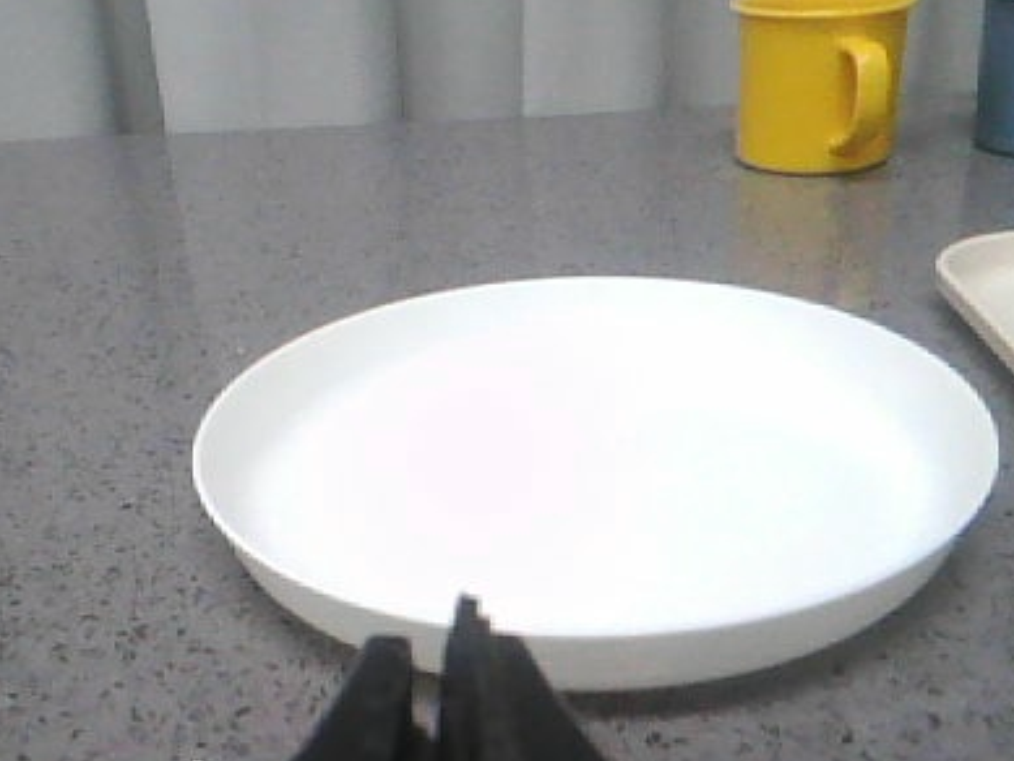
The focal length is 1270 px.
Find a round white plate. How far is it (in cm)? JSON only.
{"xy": [593, 470], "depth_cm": 31.7}
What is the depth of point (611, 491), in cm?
30.7
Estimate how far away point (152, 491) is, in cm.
32.5
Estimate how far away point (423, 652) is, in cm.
23.3
